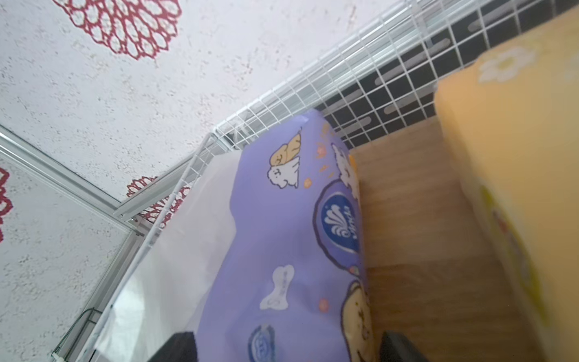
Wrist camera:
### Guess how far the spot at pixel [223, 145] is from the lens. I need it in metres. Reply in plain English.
Approximately 0.440 m.

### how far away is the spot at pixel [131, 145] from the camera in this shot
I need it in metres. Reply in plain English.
About 0.494 m.

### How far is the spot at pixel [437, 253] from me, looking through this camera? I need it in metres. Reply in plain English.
Maybe 0.125 m.

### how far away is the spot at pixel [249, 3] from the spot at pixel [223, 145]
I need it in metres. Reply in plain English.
Best guess: 0.195 m.

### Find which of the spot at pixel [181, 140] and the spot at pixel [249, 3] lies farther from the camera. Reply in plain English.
The spot at pixel [181, 140], by depth.

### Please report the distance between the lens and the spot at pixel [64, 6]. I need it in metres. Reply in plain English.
0.343 m.

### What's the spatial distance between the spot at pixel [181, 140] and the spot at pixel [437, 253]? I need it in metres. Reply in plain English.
Best guess: 0.435 m.

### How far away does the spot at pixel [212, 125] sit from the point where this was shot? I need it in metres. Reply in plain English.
Roughly 0.434 m.

